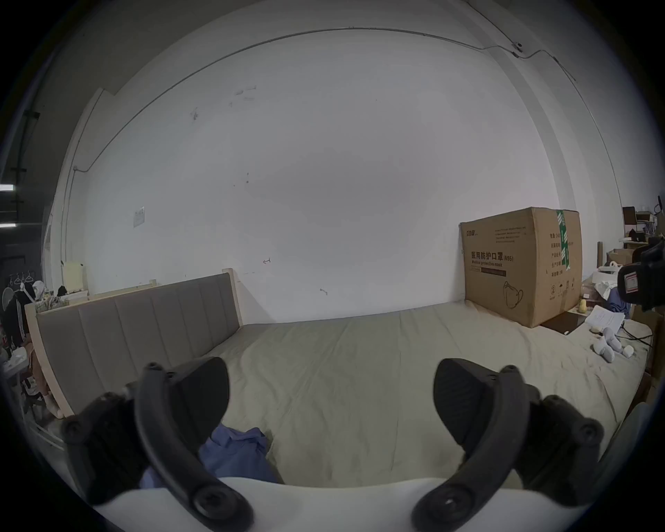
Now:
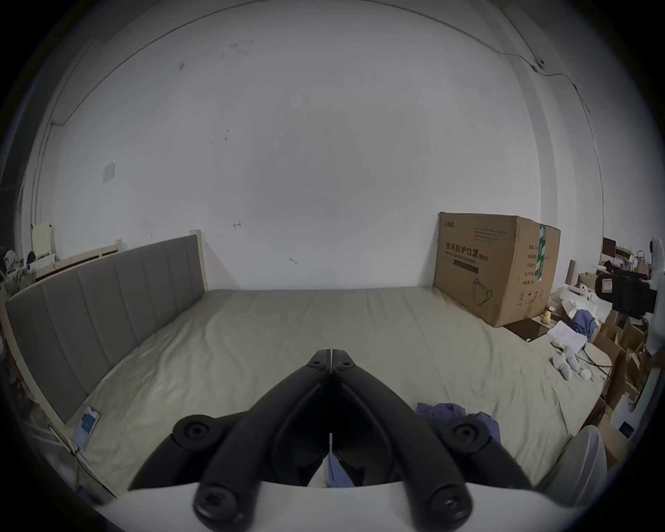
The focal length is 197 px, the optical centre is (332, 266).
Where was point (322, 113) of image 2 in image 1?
[331, 147]
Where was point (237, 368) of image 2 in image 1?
[271, 391]
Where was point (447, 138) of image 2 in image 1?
[452, 149]
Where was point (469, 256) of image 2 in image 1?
[495, 260]
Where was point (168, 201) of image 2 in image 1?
[199, 243]
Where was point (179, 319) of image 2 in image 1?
[214, 350]
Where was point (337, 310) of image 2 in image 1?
[370, 333]
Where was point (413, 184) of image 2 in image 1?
[429, 200]
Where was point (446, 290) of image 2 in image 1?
[479, 300]
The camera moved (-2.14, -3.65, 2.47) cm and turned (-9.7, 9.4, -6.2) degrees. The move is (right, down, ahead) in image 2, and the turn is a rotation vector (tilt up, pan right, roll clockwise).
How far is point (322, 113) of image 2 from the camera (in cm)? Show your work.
Match in image 1: (331, 147)
Lens distortion: too large to triangulate
Depth by eye ≈ 93.7 cm
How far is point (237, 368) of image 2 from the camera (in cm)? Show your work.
Match in image 1: (271, 391)
Lens distortion: too large to triangulate
Depth by eye ≈ 48.7 cm
